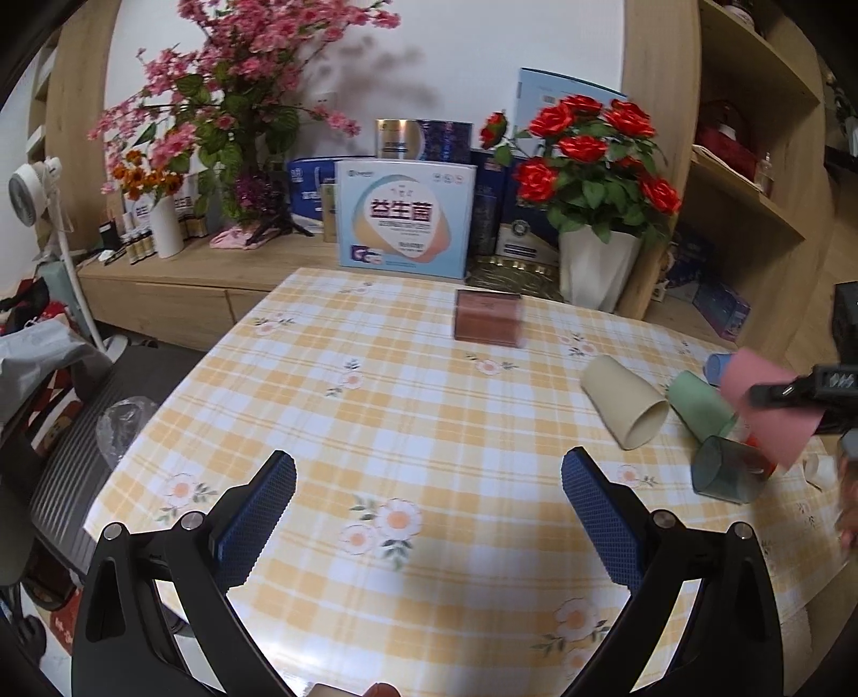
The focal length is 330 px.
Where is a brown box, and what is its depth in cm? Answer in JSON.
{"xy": [488, 318], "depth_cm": 42.2}
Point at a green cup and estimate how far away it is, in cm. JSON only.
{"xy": [700, 404], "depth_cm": 30.8}
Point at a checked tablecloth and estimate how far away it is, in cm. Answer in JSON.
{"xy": [375, 419], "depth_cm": 33.4}
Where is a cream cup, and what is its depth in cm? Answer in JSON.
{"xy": [624, 402], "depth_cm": 30.1}
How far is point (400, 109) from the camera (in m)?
0.699
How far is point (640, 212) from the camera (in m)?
0.405
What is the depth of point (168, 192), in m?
0.675
